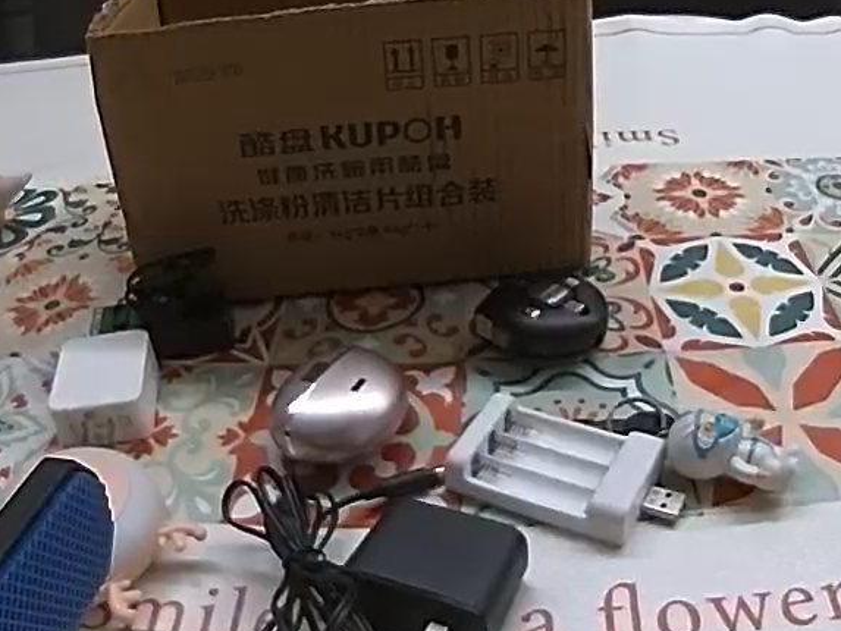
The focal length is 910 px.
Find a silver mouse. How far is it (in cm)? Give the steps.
Position in the image: (339, 408)
Opposite edges: (272, 439), (404, 383)
Size in the image = sqrt((404 - 272)^2 + (439 - 383)^2) = 143 px
True size: about 5.7 cm
Depth = focal length * true size / size in the image = 910 * 5.7 / 143 = 36.3 cm
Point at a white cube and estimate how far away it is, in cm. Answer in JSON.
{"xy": [103, 388], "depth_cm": 35.7}
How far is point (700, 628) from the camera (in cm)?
26.8
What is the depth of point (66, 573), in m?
0.096
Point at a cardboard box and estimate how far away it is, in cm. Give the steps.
Position in the image: (339, 116)
Opposite edges: (106, 141), (590, 89)
Size in the image = sqrt((590 - 106)^2 + (141 - 89)^2) = 487 px
True size: about 22.3 cm
Depth = focal length * true size / size in the image = 910 * 22.3 / 487 = 41.7 cm
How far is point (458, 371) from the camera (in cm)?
39.2
